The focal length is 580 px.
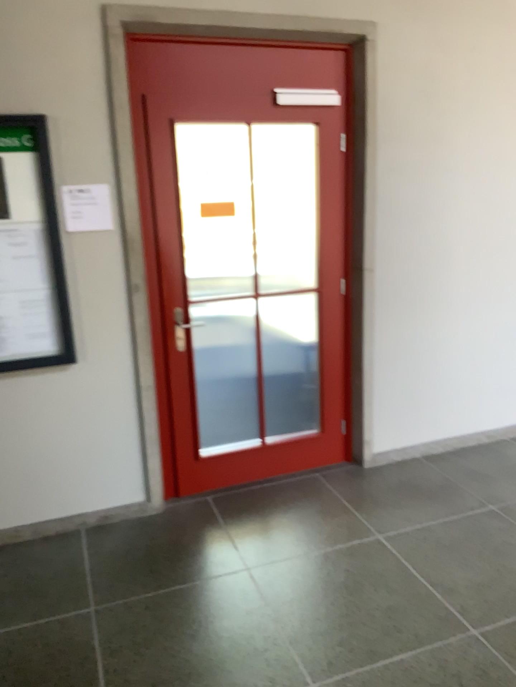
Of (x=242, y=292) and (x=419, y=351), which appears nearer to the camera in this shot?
(x=242, y=292)

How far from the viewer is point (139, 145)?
275 centimetres

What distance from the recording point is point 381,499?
3123mm

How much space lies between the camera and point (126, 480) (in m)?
3.07

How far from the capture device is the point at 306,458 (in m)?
3.50

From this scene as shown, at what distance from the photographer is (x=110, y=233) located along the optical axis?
2.77 metres

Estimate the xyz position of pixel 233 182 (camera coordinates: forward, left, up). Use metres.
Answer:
(3.00, 0.12, 0.80)

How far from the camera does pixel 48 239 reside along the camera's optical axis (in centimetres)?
264

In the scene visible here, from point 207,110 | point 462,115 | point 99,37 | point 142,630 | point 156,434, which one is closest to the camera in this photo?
point 142,630

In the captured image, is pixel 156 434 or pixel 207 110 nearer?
pixel 207 110

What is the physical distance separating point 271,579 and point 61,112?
2257 mm

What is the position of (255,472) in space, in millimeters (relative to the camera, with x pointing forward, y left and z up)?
(3375, 9, -796)

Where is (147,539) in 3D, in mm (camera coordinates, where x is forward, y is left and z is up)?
(2816, 530, -991)

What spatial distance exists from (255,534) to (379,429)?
1140 mm

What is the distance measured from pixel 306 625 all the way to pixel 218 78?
2.50 meters

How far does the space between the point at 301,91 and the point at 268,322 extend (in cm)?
122

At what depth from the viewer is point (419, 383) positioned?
3.62m

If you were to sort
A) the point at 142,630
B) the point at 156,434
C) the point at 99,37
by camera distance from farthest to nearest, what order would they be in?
the point at 156,434 → the point at 99,37 → the point at 142,630

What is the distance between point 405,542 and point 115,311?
5.86 feet

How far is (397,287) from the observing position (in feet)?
11.2

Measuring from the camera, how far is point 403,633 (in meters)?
2.19

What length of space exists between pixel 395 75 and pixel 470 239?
3.45 feet

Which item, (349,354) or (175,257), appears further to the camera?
(349,354)
